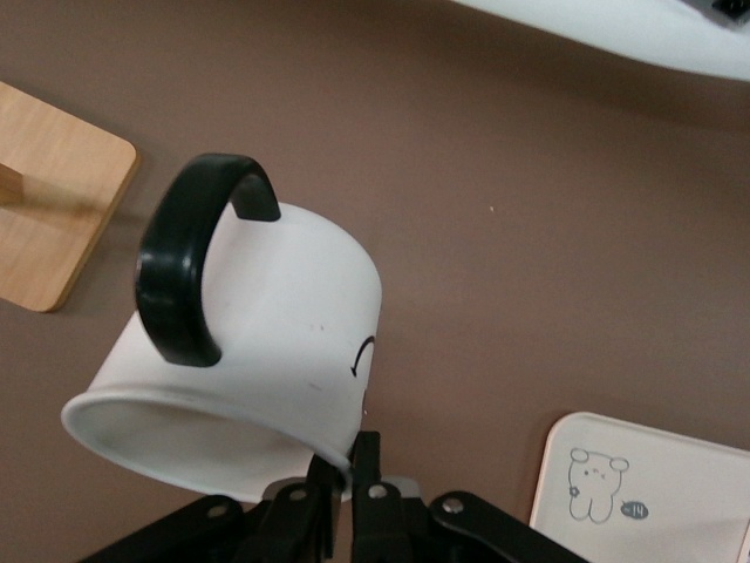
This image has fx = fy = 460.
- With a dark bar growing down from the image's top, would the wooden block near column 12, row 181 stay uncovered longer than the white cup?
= no
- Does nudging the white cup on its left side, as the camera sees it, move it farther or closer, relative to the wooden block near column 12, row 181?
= farther
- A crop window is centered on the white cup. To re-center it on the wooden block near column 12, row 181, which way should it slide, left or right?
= left
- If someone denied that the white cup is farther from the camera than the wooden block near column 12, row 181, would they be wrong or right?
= right
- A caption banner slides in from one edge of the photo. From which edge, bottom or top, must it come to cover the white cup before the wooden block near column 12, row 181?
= bottom
